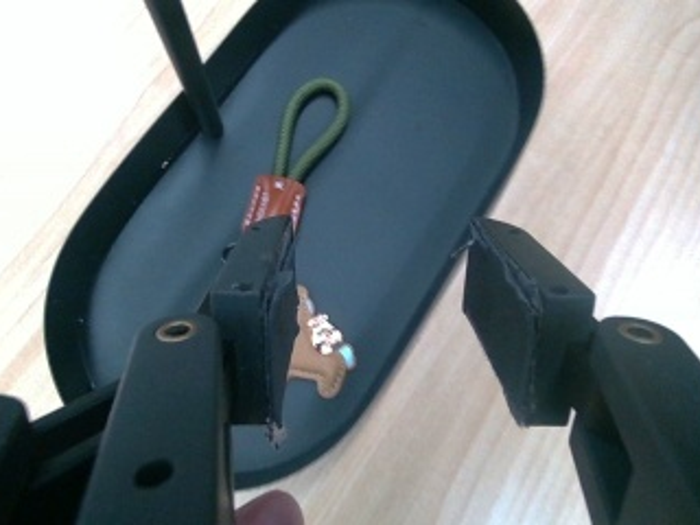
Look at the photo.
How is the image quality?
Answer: The image is somewhat soft and grainy, with bright, washed-out areas on the table.
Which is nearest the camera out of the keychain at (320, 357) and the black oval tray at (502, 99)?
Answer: the keychain
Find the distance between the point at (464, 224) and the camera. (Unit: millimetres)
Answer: 253 mm
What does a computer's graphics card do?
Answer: It processes and renders images for display on a screen.
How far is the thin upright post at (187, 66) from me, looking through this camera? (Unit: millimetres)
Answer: 202 mm
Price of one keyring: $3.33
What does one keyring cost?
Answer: $3.33
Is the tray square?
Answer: No, it's oval
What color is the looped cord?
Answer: Dark green
